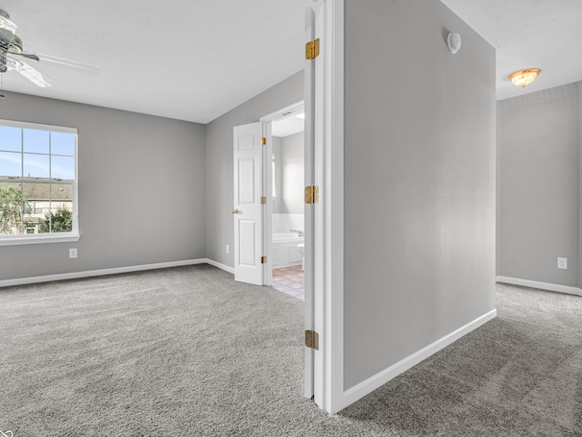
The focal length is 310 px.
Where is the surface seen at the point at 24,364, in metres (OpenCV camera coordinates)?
(-1.77, 0.97, 2.09)

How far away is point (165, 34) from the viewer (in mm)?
2784

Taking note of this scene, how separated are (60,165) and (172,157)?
1.56 meters

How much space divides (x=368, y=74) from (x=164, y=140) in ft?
14.5

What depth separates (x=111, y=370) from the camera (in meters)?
2.02

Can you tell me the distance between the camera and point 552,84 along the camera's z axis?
12.0 ft

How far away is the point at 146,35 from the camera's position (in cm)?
280

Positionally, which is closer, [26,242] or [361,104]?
[361,104]

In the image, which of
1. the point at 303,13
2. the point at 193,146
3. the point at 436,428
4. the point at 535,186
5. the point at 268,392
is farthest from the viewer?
the point at 193,146

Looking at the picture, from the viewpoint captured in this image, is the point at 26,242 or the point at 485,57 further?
the point at 26,242

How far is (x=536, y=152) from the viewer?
392cm

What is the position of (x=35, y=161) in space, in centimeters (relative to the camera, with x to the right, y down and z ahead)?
(-348, -77, 429)

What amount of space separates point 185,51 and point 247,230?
2.21m

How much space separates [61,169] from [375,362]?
4.84m

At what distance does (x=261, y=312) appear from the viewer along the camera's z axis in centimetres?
309

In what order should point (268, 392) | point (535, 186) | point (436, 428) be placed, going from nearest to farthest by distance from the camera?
1. point (436, 428)
2. point (268, 392)
3. point (535, 186)

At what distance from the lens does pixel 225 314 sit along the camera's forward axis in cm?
303

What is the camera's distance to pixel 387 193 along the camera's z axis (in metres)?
1.84

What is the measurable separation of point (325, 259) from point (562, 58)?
3.39 metres

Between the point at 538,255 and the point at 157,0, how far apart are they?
192 inches

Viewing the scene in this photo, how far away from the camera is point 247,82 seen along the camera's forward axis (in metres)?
3.82

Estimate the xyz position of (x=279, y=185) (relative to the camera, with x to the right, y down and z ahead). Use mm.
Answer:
(-239, -710, 6818)

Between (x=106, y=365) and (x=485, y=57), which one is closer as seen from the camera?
(x=106, y=365)
